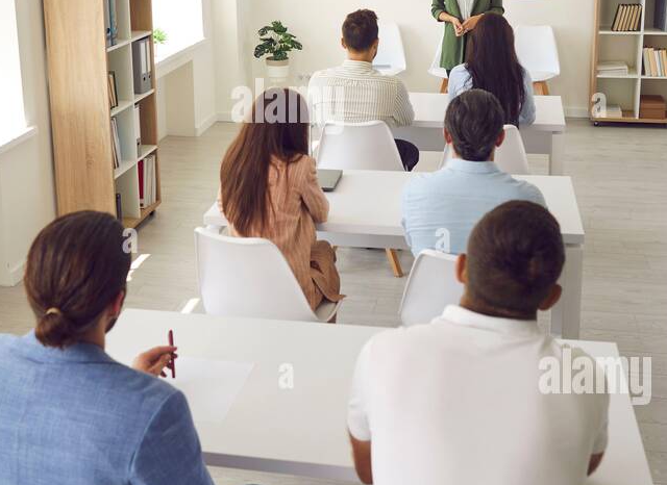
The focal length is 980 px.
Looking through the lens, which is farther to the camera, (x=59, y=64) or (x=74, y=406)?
(x=59, y=64)

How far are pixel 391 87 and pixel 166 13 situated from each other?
3556mm

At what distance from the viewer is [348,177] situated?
384 cm

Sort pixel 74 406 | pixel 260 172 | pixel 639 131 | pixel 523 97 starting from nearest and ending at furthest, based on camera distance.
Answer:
pixel 74 406, pixel 260 172, pixel 523 97, pixel 639 131

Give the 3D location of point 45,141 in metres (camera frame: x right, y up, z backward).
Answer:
(-1.46, 0.51, -4.86)

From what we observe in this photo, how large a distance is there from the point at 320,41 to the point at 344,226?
16.7 ft

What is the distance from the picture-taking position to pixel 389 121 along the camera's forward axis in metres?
4.55

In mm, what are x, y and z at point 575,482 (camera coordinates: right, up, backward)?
(391, -386, -1644)

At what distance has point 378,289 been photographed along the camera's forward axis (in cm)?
466

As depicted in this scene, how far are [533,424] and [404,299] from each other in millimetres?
1283

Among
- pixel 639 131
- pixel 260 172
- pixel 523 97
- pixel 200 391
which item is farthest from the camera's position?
pixel 639 131

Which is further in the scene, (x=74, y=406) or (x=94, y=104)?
(x=94, y=104)

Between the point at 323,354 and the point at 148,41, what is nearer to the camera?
the point at 323,354

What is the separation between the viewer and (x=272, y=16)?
26.8 ft

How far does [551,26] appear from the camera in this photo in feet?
25.6

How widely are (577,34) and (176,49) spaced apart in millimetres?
3228

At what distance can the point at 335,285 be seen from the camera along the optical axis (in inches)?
131

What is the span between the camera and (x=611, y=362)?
230 centimetres

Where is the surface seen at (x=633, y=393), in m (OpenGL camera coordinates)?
(1.09, -0.55, -3.69)

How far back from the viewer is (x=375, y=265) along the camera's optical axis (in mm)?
4976

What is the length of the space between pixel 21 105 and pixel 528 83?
95.5 inches

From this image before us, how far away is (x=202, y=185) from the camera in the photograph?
6280mm

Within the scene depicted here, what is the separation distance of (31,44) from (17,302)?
124cm
